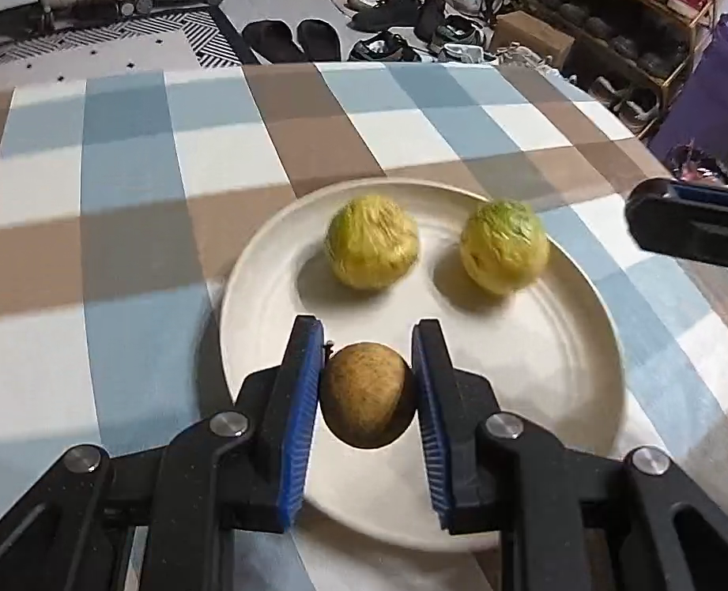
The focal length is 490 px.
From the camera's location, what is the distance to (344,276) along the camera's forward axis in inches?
9.80

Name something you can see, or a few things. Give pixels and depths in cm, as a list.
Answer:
- brown fruit (365, 404): 11.2 cm
- plate (568, 391): 25.9 cm
- checked counter (63, 265): 24.4 cm

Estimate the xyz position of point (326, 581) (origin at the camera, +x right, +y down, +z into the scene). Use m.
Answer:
(-0.016, 0.128, 0.188)

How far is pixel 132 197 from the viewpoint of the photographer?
0.933ft

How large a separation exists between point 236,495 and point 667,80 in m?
1.743

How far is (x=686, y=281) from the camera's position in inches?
13.82

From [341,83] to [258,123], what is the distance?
0.314 ft

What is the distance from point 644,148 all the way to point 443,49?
116.0 cm

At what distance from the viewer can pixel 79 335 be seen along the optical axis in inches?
8.86

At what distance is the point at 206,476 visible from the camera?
6.8 cm

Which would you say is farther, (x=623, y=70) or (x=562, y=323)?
(x=623, y=70)

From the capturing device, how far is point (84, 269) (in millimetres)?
247

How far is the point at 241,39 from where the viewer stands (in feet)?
4.529

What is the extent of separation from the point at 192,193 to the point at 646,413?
325mm

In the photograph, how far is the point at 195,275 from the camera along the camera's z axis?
265 millimetres

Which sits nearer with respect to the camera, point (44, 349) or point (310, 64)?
point (44, 349)

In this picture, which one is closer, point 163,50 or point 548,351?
point 548,351

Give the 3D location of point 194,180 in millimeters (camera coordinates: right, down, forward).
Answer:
(-113, -74, 304)
